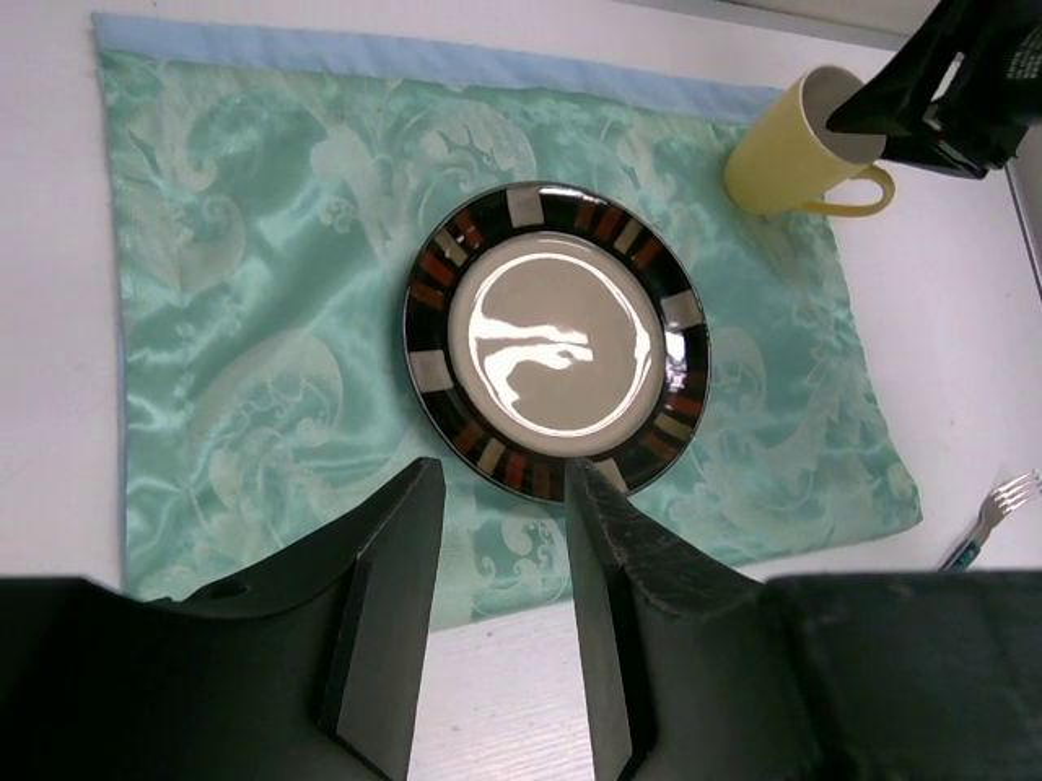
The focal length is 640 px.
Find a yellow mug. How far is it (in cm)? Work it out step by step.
Location: (790, 158)
Opposite edges: (741, 140), (884, 140)
Apparent size = 884 − 741 = 143 px
Real size ≈ 10.0 cm
Depth = focal length × real size ÷ apparent size = 640 × 10.0 ÷ 143 = 44.8 cm
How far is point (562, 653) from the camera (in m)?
0.405
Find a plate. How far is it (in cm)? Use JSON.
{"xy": [559, 337], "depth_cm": 43.6}
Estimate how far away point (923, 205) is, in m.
0.619
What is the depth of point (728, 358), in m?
0.487
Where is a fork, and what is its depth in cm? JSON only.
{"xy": [971, 544], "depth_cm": 54.1}
